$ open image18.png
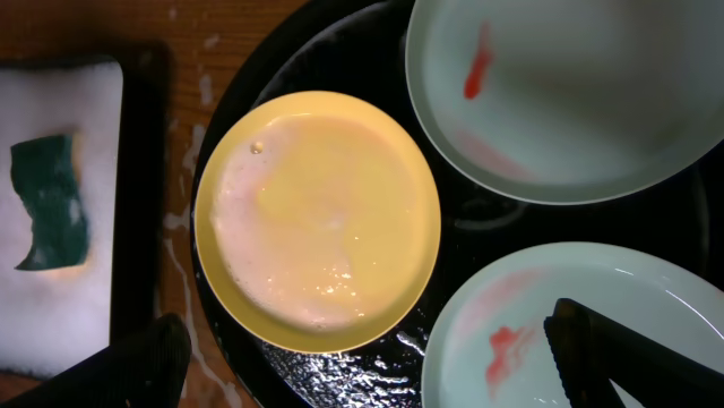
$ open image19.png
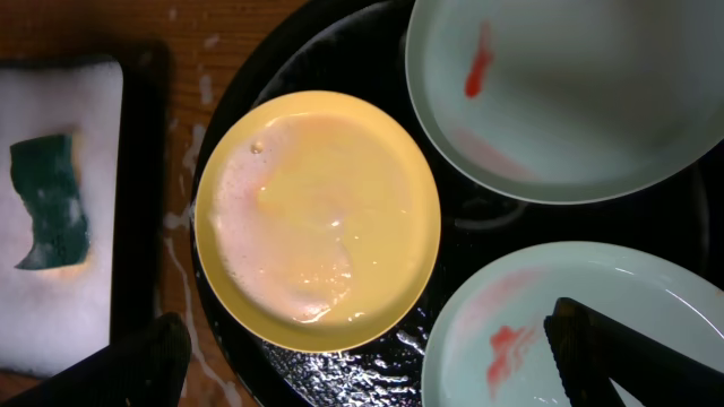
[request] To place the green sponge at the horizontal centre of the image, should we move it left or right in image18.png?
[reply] right
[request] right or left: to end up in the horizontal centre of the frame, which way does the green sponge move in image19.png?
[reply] right
